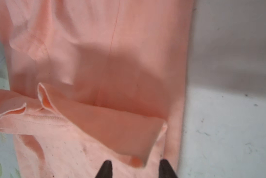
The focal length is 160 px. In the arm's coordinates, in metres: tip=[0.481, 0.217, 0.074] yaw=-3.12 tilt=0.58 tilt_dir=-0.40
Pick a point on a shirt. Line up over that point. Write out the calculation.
Shirt: at (95, 9)
Where the gripper would land: (158, 135)
Gap right in the image ≈ -0.064 m
Gap up in the image ≈ 0.088 m
Image right, in the arm's axes = (cos(yaw), sin(yaw)) = (cos(-3.12), sin(-3.12)) = (-1.000, -0.022)
Image up, in the arm's axes = (-sin(yaw), cos(yaw)) = (0.022, -1.000)
Move = gap right × image right + gap up × image up = -0.064 × (-1.000, -0.022) + 0.088 × (0.022, -1.000) = (0.066, -0.087) m
Target = tip + move = (0.481, 0.217) + (0.066, -0.087) = (0.547, 0.130) m
Length of the move = √(0.066² + (-0.087)²) = 0.109 m
Lined up before moving (within 0.02 m)? 0.109 ≥ 0.02, so no
